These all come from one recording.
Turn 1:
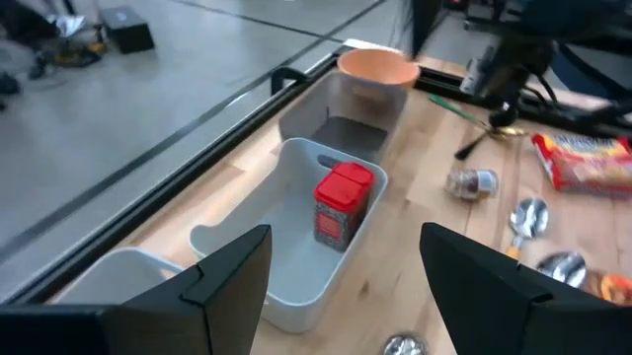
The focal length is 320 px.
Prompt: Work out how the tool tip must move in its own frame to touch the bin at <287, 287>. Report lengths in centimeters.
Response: 4.4 to the left, 17.2 down, 18.9 forward

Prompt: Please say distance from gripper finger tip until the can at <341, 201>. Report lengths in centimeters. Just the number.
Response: 21.6

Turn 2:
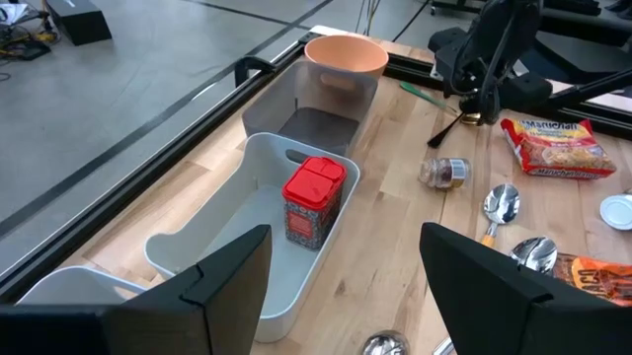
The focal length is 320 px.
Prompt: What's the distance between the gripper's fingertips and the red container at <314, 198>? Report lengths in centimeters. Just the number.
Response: 19.8

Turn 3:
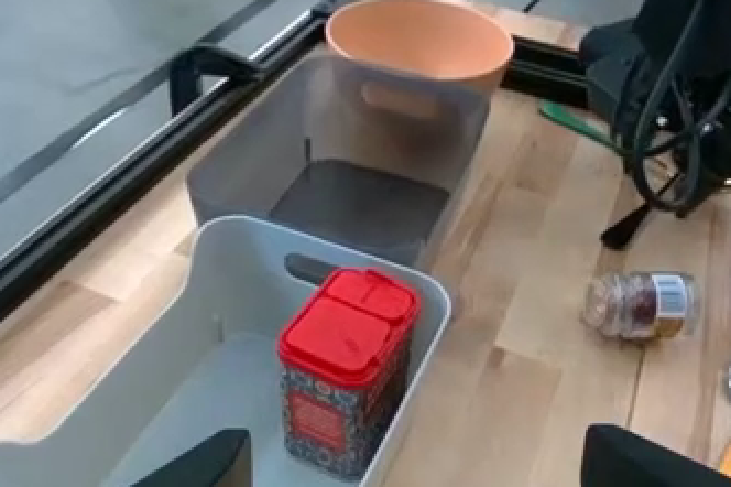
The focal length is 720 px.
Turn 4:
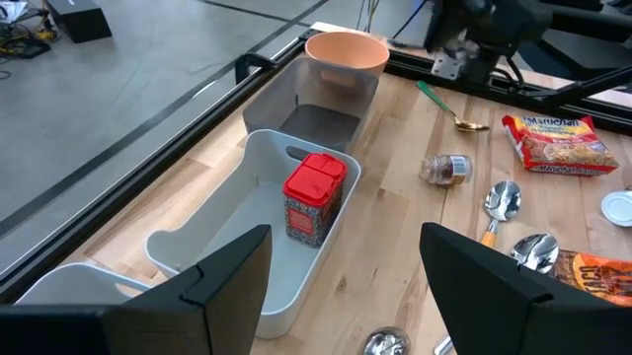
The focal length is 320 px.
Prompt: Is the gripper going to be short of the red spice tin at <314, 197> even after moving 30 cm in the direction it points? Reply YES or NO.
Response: NO

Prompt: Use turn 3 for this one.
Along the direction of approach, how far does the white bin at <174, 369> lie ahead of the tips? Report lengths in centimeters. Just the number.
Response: 25.9

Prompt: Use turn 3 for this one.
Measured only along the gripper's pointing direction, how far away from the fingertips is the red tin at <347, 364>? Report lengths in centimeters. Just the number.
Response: 18.5

